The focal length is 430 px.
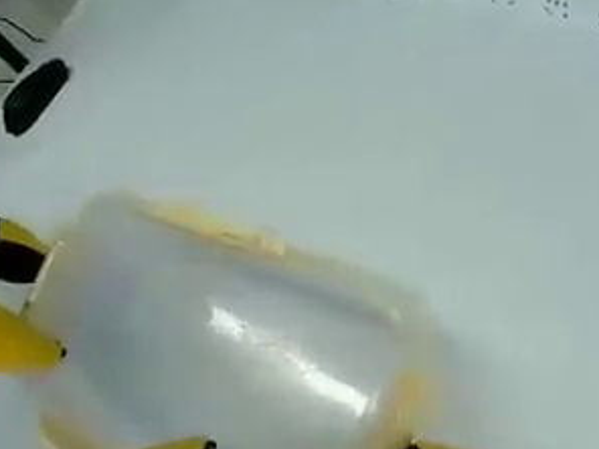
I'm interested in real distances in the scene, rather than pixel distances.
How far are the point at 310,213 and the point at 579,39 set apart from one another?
8.75 inches

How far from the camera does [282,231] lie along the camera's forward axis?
0.23 meters

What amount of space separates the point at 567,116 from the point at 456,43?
9.0 centimetres

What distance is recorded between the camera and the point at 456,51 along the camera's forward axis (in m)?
0.25

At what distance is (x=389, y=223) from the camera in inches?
8.52

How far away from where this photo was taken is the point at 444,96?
0.786 feet

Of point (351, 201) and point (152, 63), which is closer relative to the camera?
point (351, 201)

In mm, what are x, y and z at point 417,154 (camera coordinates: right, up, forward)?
(66, 39, 228)

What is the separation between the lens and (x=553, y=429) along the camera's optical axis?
0.486 feet

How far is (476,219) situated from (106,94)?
337mm

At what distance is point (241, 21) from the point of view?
338 mm

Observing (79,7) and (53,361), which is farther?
(79,7)

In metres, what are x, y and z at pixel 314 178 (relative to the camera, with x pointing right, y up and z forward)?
(0.009, 0.026, 0.243)

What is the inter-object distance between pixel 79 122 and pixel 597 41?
0.43m

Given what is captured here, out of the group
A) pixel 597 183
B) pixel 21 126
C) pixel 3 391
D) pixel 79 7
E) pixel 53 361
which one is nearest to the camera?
pixel 53 361

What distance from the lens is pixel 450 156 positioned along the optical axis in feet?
0.72

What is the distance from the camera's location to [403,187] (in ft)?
0.73
